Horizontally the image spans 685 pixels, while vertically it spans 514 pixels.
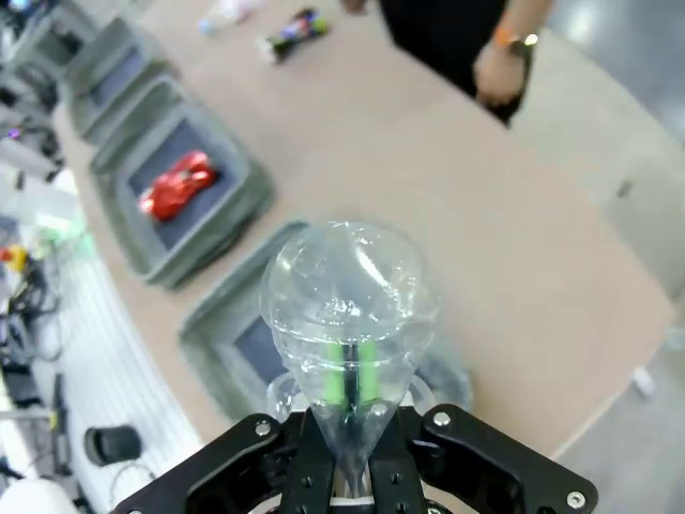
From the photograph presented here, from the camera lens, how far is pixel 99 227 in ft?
2.028

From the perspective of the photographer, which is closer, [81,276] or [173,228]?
[173,228]

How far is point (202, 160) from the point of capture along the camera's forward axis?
0.523m

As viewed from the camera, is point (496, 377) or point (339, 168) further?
point (339, 168)

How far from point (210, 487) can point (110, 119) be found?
0.720m

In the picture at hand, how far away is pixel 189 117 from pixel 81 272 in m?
0.495

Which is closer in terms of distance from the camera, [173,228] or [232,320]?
[232,320]

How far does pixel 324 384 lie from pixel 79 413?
916mm

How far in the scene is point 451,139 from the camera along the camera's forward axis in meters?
0.487

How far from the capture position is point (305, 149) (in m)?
0.537

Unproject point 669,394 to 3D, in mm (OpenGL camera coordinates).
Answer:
(1172, -460, -984)

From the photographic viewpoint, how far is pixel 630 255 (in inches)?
15.63

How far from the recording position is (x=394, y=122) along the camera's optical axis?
1.682ft

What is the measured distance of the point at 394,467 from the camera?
81 millimetres

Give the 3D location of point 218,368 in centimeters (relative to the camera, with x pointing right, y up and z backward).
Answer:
(-15.3, -12.9, -46.4)

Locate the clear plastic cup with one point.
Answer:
[349, 306]

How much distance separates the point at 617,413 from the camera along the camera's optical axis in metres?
1.034

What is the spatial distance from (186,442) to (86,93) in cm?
80.0
